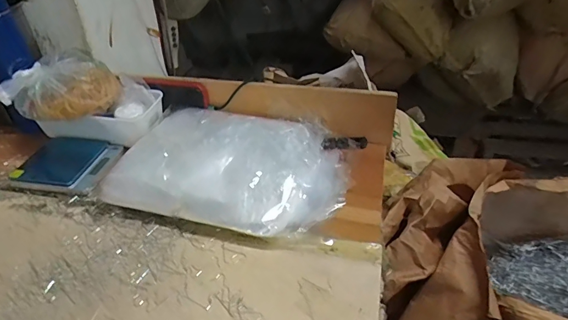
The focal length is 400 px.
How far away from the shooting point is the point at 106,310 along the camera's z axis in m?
0.409

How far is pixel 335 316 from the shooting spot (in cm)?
39.8

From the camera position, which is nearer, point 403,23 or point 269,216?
point 269,216

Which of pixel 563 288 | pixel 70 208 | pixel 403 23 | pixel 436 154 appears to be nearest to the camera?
pixel 70 208

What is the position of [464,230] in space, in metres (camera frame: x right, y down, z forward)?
(0.235, 0.092, 0.522)

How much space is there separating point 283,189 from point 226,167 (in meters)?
0.078

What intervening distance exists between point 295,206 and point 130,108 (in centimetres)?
30.4

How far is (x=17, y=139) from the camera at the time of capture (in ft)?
2.129

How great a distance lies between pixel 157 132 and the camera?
22.62 inches

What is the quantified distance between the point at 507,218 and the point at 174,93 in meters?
0.589

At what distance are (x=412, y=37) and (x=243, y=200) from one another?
1.201 meters

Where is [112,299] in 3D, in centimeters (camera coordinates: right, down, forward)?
(-17.9, 14.6, 42.0)

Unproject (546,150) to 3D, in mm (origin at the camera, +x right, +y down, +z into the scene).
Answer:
(974, -34, 1490)

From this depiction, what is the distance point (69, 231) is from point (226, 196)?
20.2 cm

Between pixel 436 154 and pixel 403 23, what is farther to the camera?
pixel 403 23

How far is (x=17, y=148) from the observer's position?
24.85 inches

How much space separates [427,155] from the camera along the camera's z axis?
2.436 feet

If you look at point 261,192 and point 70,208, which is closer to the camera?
point 261,192

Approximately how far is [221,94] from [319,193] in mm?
233

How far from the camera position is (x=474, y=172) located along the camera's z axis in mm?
606

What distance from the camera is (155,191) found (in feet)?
1.643

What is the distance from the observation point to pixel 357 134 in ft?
1.987

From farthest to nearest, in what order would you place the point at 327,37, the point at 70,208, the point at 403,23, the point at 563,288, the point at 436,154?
1. the point at 327,37
2. the point at 403,23
3. the point at 436,154
4. the point at 563,288
5. the point at 70,208
